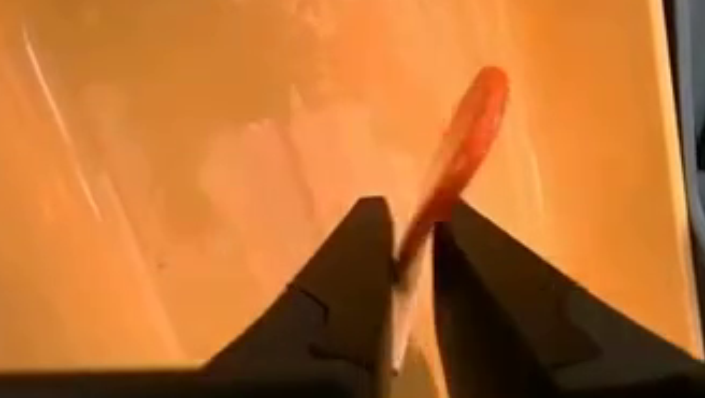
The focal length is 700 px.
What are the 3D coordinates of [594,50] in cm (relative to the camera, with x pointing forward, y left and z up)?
(15.5, -5.4, 3.3)

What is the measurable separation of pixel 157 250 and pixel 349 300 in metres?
0.111

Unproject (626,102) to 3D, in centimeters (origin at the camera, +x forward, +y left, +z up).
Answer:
(15.1, -6.0, 2.1)

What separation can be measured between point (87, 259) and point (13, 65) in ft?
0.153

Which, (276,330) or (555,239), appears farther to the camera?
(555,239)

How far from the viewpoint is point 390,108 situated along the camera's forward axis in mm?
177

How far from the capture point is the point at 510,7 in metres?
0.174

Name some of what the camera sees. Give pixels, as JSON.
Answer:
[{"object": "copper-orange spoon", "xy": [461, 149]}]

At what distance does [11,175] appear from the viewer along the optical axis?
136 mm

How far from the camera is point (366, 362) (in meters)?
0.064

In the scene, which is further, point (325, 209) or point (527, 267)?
point (325, 209)

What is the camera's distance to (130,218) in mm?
170

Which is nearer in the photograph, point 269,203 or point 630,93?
point 630,93

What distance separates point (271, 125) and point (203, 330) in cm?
5.7

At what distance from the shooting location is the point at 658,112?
14.4 cm

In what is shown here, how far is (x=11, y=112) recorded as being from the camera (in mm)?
143

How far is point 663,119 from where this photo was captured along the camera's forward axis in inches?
5.66
